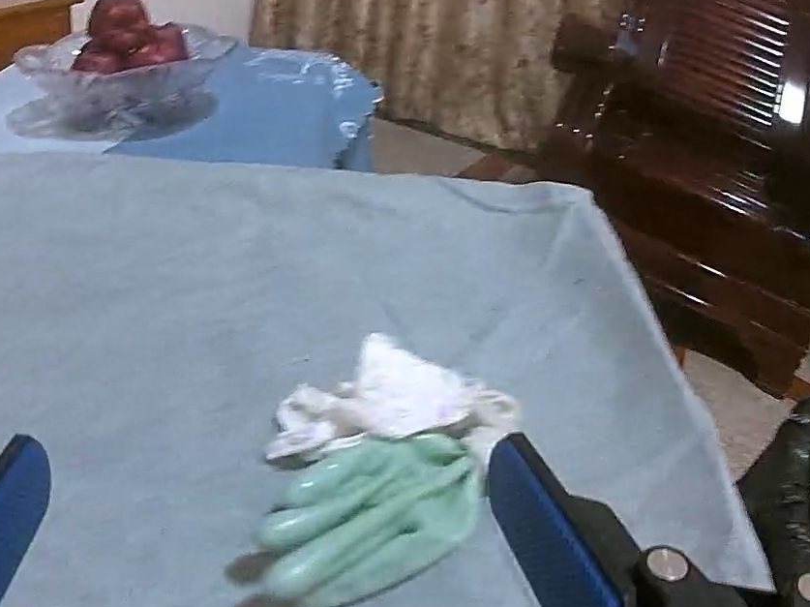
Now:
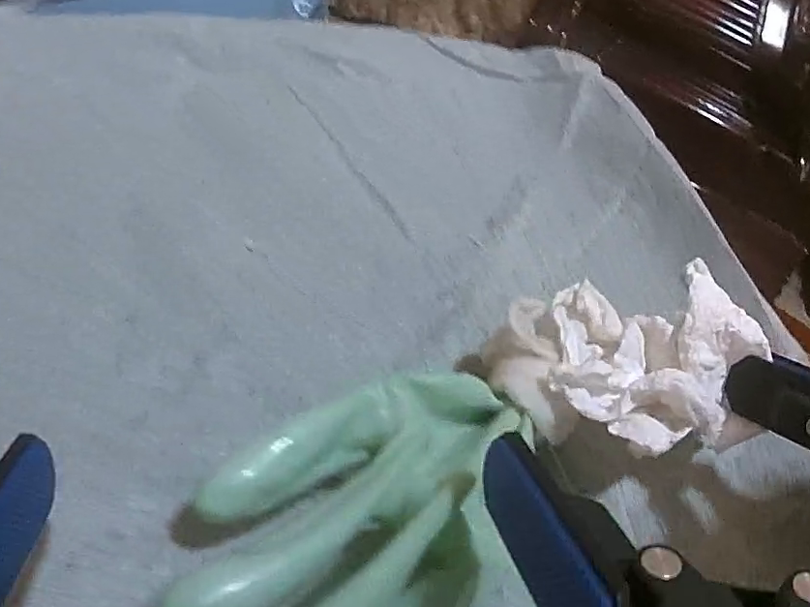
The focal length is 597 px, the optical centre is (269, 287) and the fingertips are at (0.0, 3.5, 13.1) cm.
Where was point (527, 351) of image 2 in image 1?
[490, 425]
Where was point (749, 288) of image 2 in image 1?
[675, 378]
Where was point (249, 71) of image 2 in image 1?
[302, 214]
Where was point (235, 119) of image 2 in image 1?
[297, 259]
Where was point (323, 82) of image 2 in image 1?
[359, 223]
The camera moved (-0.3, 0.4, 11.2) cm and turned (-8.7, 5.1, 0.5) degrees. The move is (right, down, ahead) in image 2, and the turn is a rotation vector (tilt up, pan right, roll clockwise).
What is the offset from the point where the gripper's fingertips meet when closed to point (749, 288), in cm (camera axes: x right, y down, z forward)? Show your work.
Same point in image 1: (675, 378)
Lens distortion: too large to triangulate
Depth by eye ≈ 20.1 cm
Right of the camera ≈ 21.3 cm
Down from the camera ≈ 0.0 cm
Offset = (right, down, depth) − fingertips = (21.3, 0.0, 20.1) − (0.0, 3.5, 13.1) = (21.3, -3.5, 7.0) cm
Between the fingers? no
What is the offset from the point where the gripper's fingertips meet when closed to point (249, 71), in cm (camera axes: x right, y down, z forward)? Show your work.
Same point in image 1: (302, 214)
Lens distortion: too large to triangulate
Depth by eye ≈ 33.5 cm
Right of the camera ≈ -1.2 cm
Down from the camera ≈ -12.7 cm
Offset = (right, down, depth) − fingertips = (-1.2, -12.7, 33.5) − (0.0, 3.5, 13.1) = (-1.2, -16.2, 20.4) cm
Between the fingers? no
